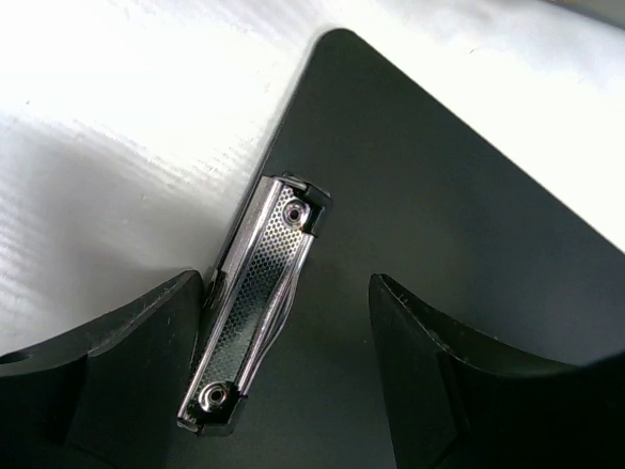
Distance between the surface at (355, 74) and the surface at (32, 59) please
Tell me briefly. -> 107 millimeters or so.
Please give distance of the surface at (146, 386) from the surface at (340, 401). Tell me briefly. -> Looks like 103 millimeters.
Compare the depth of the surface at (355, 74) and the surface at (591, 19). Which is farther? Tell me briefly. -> The surface at (591, 19).
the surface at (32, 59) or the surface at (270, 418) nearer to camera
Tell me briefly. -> The nearer one is the surface at (32, 59).
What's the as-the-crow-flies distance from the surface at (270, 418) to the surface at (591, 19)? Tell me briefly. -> It comes to 252 millimeters.
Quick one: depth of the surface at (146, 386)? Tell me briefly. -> It's roughly 98 millimeters from the lens.
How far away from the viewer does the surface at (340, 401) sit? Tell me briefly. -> Its depth is about 180 millimeters.
